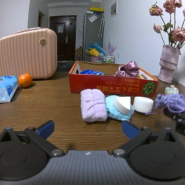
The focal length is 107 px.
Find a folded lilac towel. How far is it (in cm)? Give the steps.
Position in the image: (93, 105)
Edges: (80, 107), (105, 103)
Apparent span = sqrt((105 - 80)**2 + (107 - 103)**2) = 25 px
Physical span ~ 5.5 cm
Distance = focal length * physical span / apparent span = 107 * 5.5 / 25 = 23.5 cm
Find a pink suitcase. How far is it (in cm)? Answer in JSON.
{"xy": [28, 54], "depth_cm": 38.5}
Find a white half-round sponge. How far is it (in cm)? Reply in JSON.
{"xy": [122, 104], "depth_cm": 21.9}
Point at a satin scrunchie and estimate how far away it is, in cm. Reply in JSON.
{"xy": [128, 69], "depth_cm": 37.2}
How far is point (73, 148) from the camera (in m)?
0.177
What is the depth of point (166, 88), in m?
0.345
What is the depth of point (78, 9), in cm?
341.8
